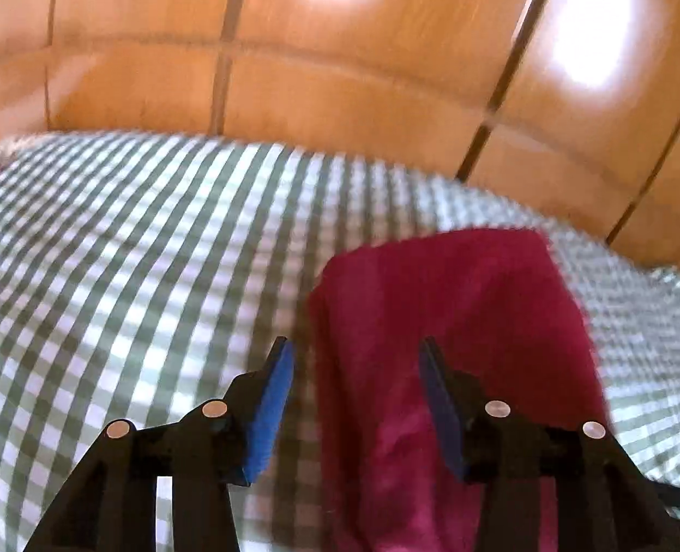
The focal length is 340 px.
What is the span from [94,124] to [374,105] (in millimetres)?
475

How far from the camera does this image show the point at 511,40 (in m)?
0.331

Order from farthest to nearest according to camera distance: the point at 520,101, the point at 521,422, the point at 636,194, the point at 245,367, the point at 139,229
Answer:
1. the point at 636,194
2. the point at 520,101
3. the point at 139,229
4. the point at 245,367
5. the point at 521,422

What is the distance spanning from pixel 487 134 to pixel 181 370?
1.592 ft

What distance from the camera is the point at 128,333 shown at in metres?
0.209

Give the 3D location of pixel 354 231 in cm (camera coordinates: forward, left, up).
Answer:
(35.2, -1.5, 4.7)

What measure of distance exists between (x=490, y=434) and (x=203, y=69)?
1.680 ft

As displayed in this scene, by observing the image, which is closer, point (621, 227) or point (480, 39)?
point (480, 39)

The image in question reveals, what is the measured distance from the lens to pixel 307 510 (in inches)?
6.31

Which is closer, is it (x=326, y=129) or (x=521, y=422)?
(x=521, y=422)

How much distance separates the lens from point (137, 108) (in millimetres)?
412

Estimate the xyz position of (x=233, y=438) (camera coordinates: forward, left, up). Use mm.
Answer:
(70, 26, -39)

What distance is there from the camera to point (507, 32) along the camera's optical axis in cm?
32.4

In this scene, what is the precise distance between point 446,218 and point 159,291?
332 millimetres

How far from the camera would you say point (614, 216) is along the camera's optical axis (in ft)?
1.645

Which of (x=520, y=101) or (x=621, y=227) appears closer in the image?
(x=520, y=101)

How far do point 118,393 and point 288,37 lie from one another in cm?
44.0

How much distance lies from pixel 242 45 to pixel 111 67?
229mm

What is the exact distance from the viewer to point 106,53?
0.338 m

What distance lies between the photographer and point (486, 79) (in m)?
0.378

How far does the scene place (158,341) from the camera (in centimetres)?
21.4

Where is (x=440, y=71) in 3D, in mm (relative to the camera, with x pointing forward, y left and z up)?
(380, -136, 280)

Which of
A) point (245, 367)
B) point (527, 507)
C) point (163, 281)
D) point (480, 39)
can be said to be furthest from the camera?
point (480, 39)
